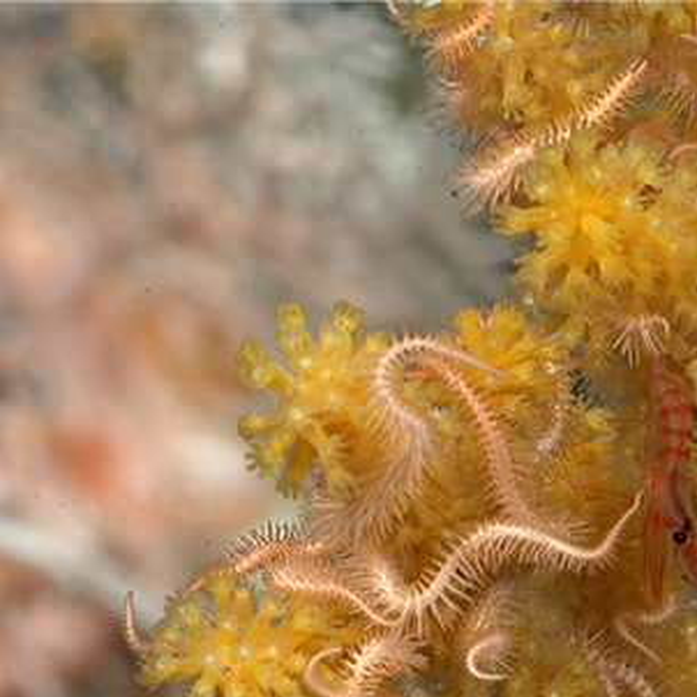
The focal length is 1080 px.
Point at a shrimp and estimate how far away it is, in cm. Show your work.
Location: (672, 488)
Edge pixels: (661, 356), (661, 598)
Size in the image = 598 - 356 = 242 px
Real size: about 3.2 cm
Distance from the camera = focal length * real size / size in the image = 1080 * 3.2 / 242 = 14.3 cm
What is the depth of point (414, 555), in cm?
13.3
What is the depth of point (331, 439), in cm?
12.1
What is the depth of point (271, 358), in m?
0.125
